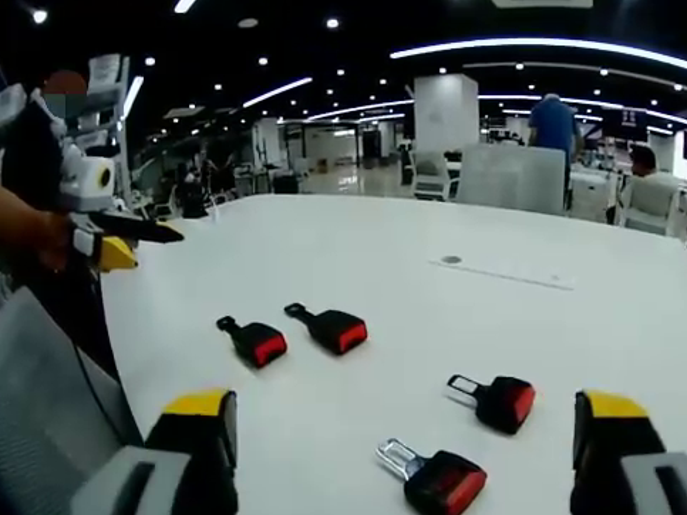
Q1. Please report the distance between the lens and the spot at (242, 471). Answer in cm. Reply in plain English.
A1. The depth of the spot at (242, 471) is 20.5 centimetres.

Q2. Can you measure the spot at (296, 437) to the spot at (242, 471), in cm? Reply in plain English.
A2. A straight line from the spot at (296, 437) to the spot at (242, 471) would be 6.4 centimetres long.

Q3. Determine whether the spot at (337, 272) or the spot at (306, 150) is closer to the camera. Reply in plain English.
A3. For the spot at (337, 272) versus the spot at (306, 150), closer to the camera is the spot at (337, 272).

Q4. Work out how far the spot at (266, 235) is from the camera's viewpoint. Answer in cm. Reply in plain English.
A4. From where the picture was taken, the spot at (266, 235) is about 93.6 centimetres away.

